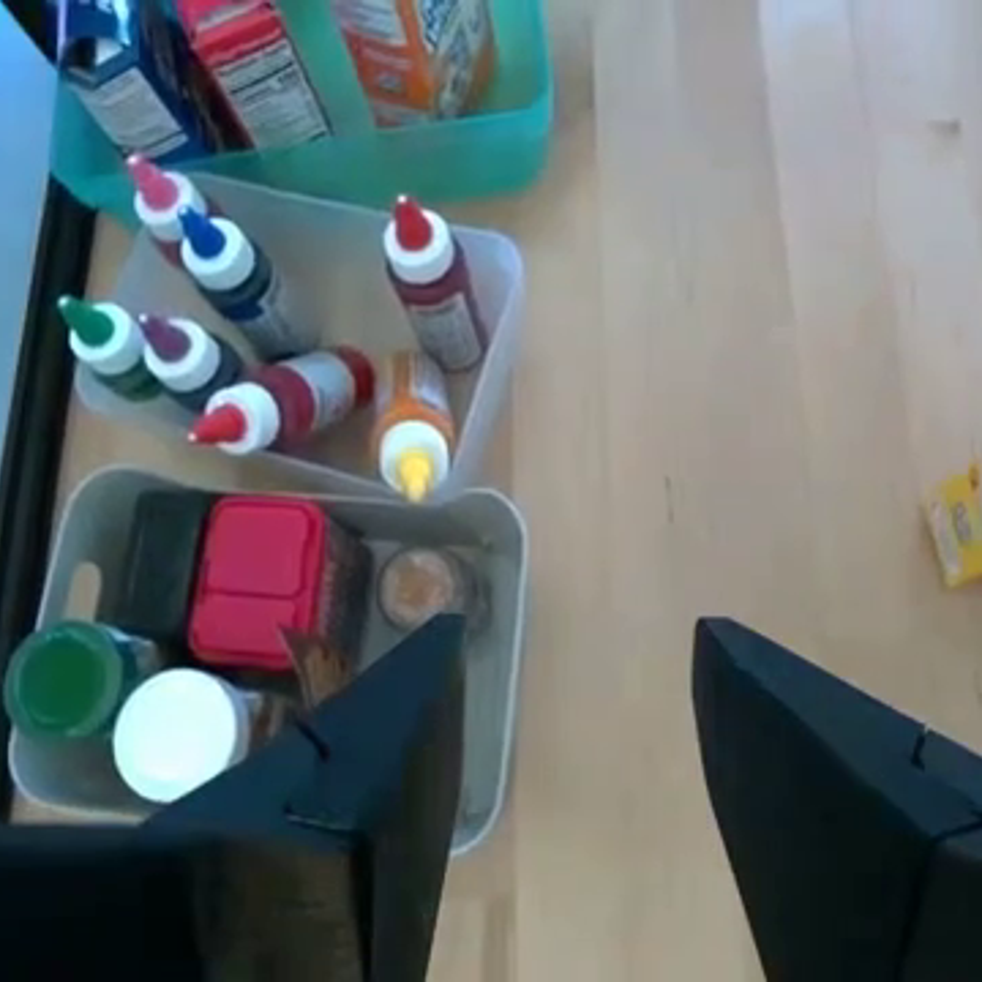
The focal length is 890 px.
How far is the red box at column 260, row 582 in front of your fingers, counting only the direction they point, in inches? It's 8.5 inches.
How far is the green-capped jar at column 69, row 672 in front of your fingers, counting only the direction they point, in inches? It's 7.0 inches.
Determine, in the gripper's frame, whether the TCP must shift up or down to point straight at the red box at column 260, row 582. It's down in the gripper's frame.
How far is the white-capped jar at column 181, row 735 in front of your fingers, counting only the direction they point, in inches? It's 6.3 inches.
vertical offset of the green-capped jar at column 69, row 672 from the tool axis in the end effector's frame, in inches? Shift 4.3 inches down.
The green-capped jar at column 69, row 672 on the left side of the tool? yes
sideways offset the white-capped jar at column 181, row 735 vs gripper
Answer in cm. Best guess: 11.8 centimeters left.
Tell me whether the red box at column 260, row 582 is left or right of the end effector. Left, judging by the image.
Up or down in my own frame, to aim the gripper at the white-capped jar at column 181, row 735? Move down.
